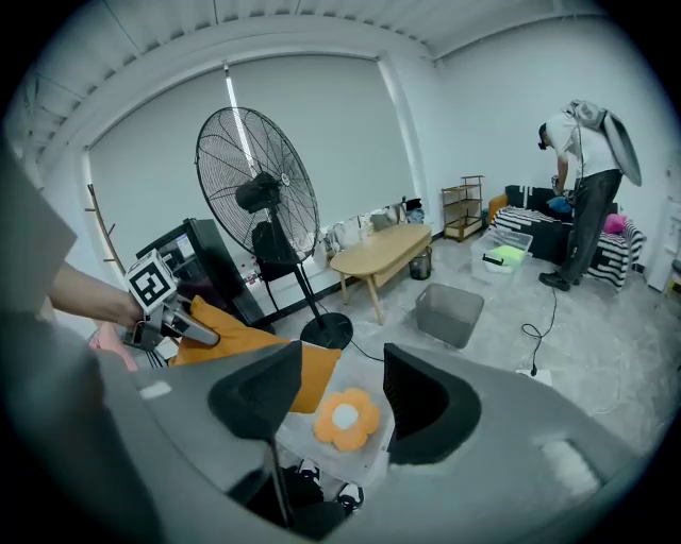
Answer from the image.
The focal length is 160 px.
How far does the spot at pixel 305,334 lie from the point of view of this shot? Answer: About 1.132 m
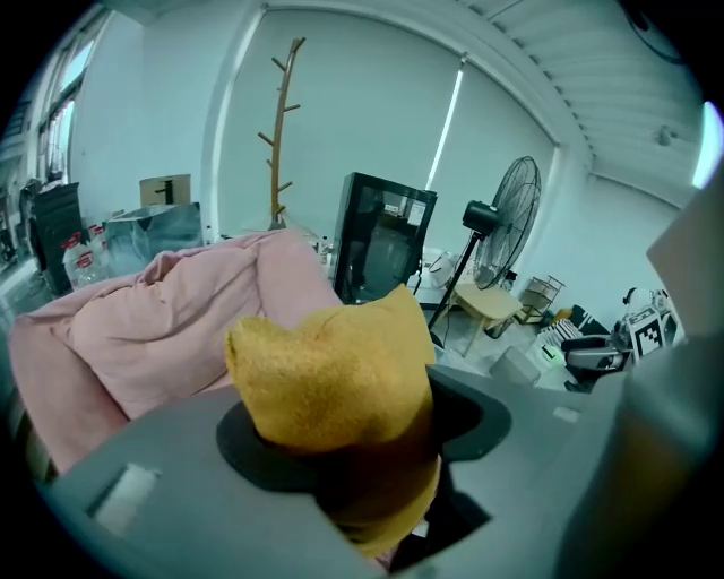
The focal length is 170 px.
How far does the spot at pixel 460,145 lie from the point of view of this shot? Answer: About 1.117 m
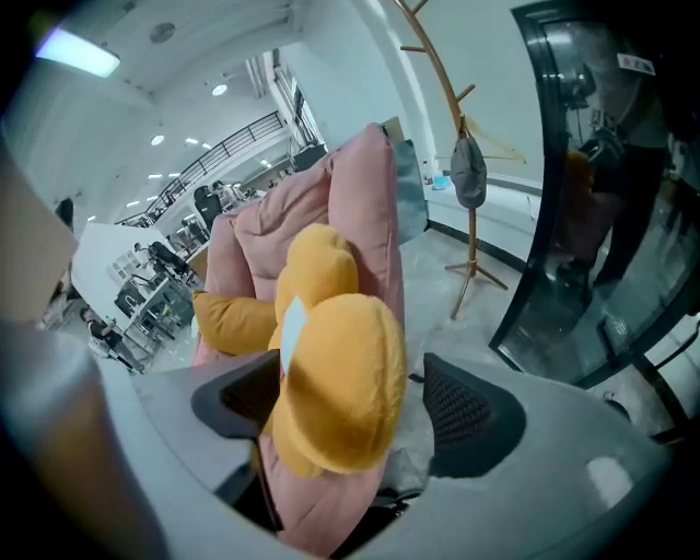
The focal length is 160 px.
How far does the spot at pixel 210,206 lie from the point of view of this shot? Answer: About 1.743 m
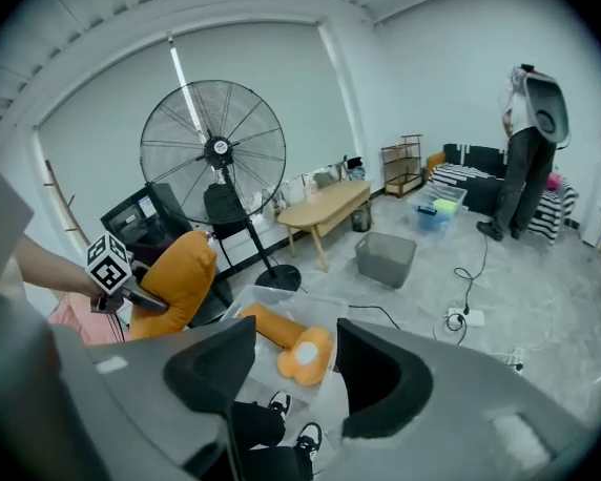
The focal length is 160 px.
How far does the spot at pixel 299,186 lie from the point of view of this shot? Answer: About 1.649 m
